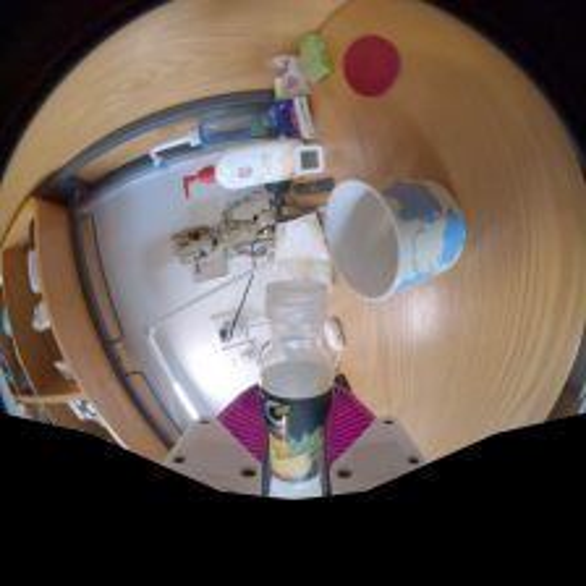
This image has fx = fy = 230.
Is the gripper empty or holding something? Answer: Holding a bottle
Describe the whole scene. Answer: A gripper with magenta ribbed fingers holds a clear bottle with a dark fruit label over a wooden table. A white and blue cup, a red disc and a cluster of bottles and small items are on the table. Wooden shelves holding various items stand at the left.
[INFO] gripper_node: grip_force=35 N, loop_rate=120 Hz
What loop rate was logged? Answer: 120 Hz
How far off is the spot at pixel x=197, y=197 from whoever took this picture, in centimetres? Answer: 50.0 cm
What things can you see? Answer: I can see a clear bottle in the gripper, a white and blue cup, a red disc, several pump or squeeze bottles, and a wooden table with shelves nearby.
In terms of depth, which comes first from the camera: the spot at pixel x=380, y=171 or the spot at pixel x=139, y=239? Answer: The spot at pixel x=380, y=171
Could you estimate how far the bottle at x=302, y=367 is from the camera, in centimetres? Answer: 10.7 cm
